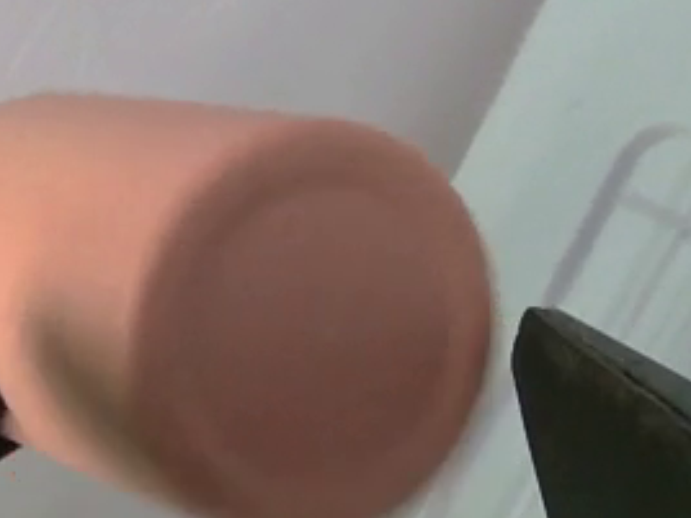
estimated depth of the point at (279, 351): 5.7 in
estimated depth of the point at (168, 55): 30.1 in
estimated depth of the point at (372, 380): 5.9 in
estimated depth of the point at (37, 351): 6.4 in
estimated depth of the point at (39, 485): 33.2 in
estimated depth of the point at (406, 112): 33.0 in
